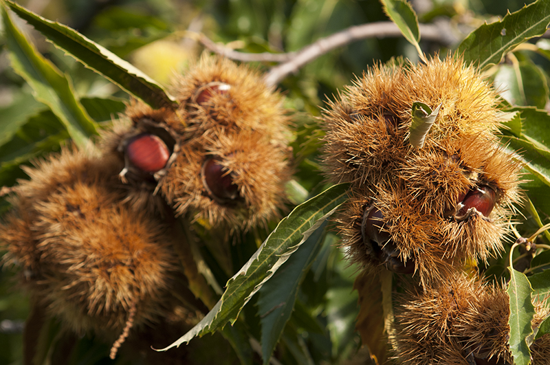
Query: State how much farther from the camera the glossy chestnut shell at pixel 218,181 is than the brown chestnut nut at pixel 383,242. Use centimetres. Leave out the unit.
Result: 5.4
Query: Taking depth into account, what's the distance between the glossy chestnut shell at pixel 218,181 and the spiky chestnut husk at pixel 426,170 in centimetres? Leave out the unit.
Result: 11.0
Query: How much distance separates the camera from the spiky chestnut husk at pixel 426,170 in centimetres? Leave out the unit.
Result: 23.2
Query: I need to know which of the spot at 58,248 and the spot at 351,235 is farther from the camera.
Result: spot at 58,248
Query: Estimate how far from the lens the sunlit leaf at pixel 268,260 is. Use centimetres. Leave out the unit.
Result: 25.2
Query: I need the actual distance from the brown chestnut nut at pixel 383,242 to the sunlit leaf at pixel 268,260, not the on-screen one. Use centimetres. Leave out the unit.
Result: 5.2
